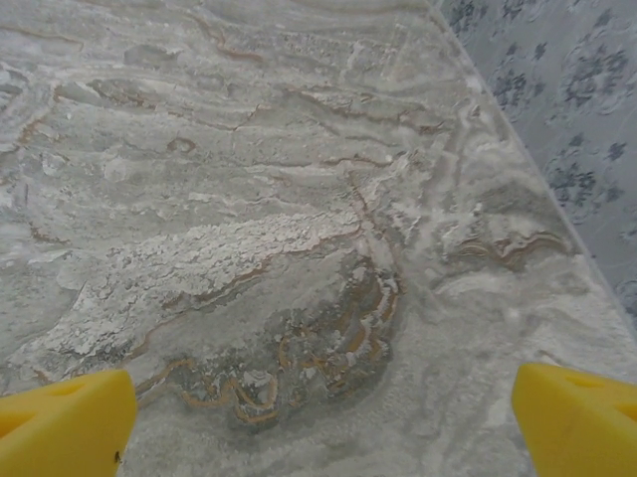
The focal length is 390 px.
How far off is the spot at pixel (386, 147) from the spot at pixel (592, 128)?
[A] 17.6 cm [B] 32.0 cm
A
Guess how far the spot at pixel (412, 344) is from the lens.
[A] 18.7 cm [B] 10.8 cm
A
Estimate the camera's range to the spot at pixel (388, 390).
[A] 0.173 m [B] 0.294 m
A
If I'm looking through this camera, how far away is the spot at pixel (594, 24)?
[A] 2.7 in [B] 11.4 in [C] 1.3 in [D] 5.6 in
B
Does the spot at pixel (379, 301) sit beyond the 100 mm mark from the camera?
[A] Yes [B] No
A
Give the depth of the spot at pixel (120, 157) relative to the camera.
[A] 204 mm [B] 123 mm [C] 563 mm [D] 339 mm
A
